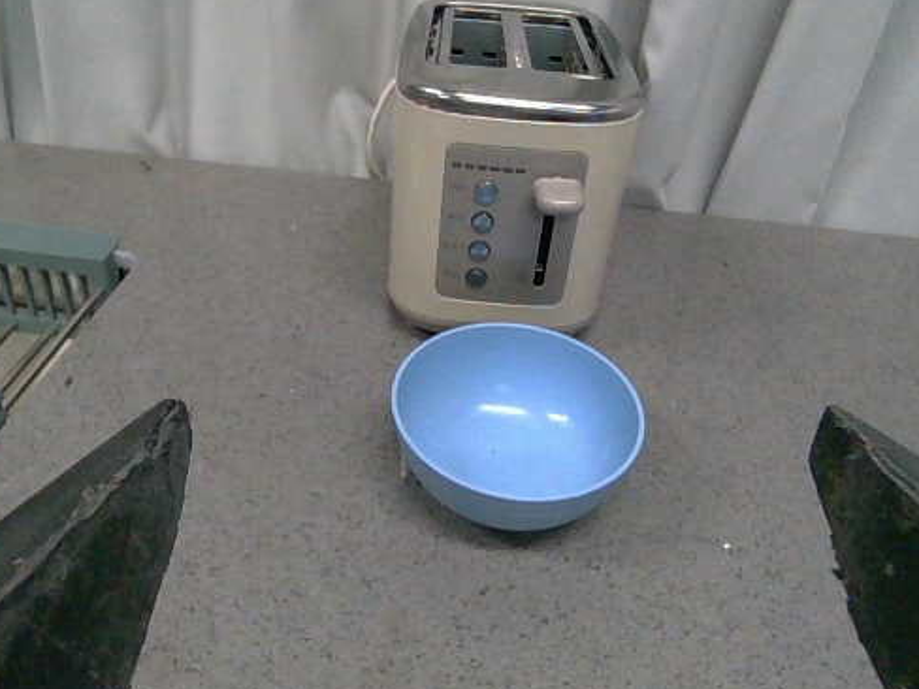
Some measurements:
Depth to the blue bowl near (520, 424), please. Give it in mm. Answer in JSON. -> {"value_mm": 461}
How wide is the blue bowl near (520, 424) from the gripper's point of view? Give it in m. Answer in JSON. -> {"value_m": 0.130}
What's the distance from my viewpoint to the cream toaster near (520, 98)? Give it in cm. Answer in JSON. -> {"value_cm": 43.1}
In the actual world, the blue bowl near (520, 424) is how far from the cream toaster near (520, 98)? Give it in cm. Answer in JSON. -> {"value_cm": 19.4}
